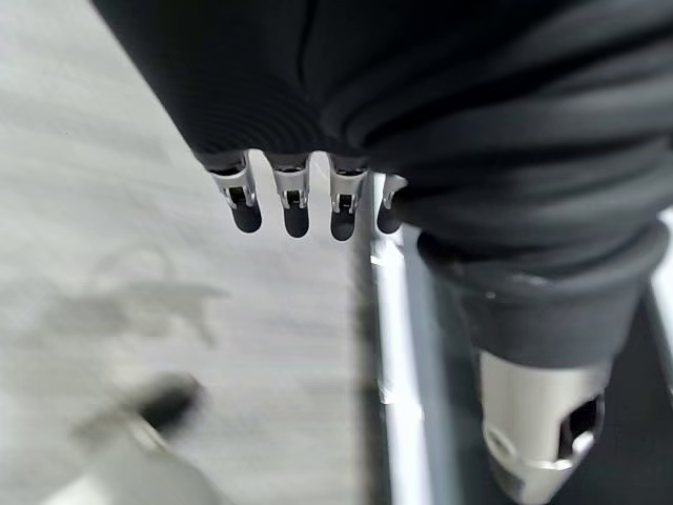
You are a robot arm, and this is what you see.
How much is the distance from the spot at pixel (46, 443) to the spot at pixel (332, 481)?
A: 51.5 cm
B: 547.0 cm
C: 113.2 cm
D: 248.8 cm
A

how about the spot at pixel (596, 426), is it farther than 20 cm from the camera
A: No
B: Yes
A

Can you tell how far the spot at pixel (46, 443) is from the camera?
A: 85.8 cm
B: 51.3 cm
B

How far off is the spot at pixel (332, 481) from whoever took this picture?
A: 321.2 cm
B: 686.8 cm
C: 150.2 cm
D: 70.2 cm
D

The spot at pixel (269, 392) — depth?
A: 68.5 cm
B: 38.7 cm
A

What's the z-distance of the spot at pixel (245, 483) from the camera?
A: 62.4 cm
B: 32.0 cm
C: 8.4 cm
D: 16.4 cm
A

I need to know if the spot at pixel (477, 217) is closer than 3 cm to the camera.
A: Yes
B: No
B

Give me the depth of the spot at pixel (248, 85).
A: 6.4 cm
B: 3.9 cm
A

